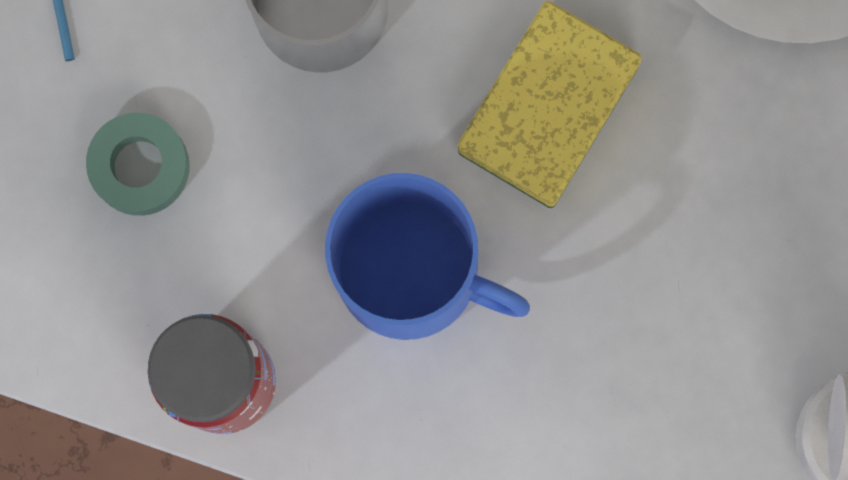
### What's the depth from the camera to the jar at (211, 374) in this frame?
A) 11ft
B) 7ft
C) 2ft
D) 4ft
D

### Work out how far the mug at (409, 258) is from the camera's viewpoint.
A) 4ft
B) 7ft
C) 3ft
A

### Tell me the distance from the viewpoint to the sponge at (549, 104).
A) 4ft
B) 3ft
A

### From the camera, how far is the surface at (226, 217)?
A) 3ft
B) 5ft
B

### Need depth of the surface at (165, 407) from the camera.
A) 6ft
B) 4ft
B

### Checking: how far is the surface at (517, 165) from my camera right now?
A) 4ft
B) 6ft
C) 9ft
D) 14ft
A

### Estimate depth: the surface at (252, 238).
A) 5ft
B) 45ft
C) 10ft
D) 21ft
A

